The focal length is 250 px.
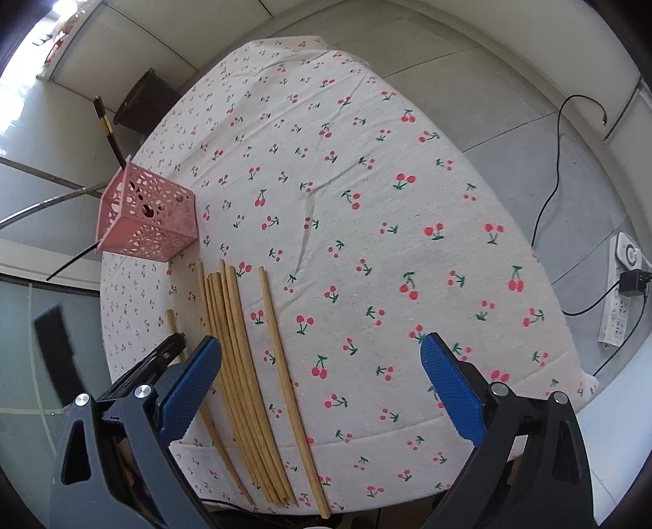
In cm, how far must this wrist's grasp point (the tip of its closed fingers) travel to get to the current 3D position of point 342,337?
4.8

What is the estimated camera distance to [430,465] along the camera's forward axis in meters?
0.129

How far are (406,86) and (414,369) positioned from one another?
0.614 m

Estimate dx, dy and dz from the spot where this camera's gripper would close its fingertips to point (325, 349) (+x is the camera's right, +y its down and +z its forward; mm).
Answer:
(2, 22, 48)

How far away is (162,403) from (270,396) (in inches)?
5.64

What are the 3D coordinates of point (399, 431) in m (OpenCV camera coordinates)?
(0.055, 0.115, 0.145)

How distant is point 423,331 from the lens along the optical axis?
0.152m

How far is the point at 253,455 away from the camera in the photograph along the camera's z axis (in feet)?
0.592

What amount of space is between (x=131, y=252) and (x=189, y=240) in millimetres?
71

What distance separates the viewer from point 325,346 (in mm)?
177

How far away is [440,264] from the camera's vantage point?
15.4 centimetres

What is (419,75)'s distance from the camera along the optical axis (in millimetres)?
451

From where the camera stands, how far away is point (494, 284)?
13.6cm

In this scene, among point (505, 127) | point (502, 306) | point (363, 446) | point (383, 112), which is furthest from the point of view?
point (505, 127)

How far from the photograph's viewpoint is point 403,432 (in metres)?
0.143

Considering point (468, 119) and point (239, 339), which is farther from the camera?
point (468, 119)

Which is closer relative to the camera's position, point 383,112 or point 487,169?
point 383,112

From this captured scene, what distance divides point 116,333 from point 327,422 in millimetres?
398

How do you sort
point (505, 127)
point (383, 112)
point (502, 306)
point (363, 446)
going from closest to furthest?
point (502, 306) < point (363, 446) < point (383, 112) < point (505, 127)

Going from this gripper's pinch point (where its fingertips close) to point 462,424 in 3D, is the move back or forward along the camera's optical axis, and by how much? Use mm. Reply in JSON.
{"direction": "back", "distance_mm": 65}

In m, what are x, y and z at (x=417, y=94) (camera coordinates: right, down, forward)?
(0.222, -0.405, 0.448)

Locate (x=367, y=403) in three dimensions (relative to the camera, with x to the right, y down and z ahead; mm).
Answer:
(32, 95, 158)

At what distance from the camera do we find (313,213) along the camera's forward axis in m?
0.197

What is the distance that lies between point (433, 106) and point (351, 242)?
479mm

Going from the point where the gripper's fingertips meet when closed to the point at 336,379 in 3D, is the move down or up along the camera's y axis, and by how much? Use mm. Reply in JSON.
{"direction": "down", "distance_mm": 44}

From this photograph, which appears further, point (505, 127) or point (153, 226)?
point (505, 127)

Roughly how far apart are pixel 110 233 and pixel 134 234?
26 mm
